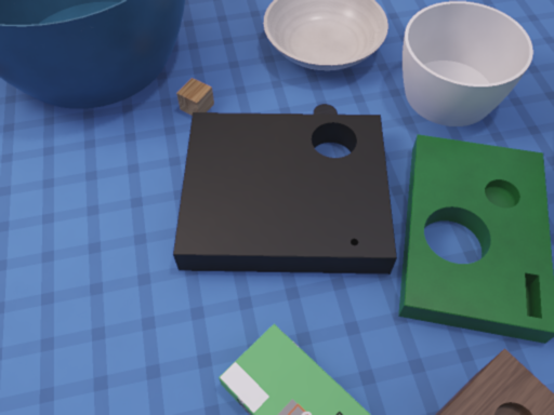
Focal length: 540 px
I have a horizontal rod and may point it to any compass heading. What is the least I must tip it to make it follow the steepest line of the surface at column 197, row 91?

1 degree.

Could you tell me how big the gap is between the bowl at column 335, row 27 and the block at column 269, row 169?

5.4 cm.

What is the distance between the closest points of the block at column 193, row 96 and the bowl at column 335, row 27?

7.0 cm.

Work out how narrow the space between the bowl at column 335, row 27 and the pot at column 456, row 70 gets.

2.3 cm.

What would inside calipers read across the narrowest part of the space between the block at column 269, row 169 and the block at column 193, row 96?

1.4 cm.

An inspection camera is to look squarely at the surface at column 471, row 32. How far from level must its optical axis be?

11 degrees.

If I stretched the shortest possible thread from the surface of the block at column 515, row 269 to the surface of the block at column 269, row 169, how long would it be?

0.8 cm.

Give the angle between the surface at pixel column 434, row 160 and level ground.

0 degrees.

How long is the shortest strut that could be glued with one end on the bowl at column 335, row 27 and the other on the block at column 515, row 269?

8.9 cm.

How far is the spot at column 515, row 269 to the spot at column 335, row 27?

29.5 cm.

